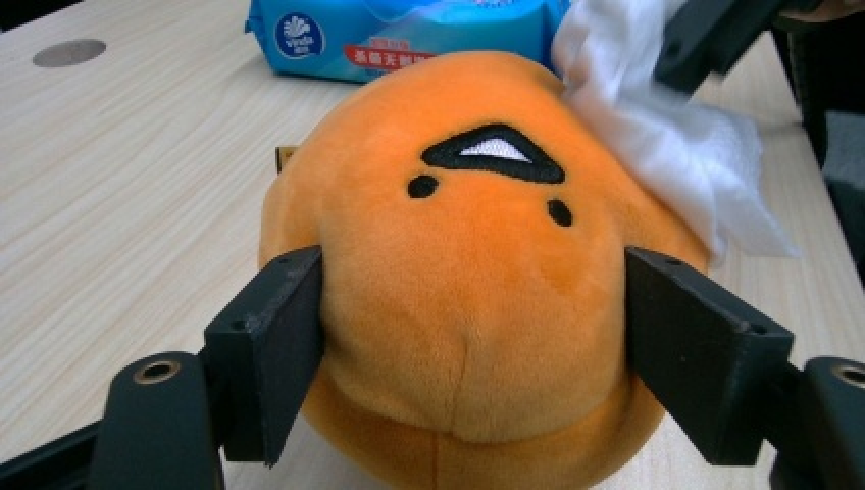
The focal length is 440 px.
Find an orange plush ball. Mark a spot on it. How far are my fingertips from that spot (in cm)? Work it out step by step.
Where the fingertips would meet: pixel (472, 270), depth: about 11.2 cm
Orange plush ball: pixel (472, 211), depth: about 7.8 cm
Forward = object depth - fingertip depth = 7.8 - 11.2 = -3.4 cm
Right of the fingertips: about -0.3 cm
Down from the fingertips: about -1.2 cm
Straight-line distance = sqrt(forward^2 + right^2 + down^2) = sqrt((-3.4)^2 + (-0.3)^2 + (-1.2)^2) = 3.6 cm
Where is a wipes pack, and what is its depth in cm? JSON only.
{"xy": [343, 39], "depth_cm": 27.3}
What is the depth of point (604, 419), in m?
0.083
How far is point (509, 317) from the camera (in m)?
0.073
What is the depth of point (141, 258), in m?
0.199
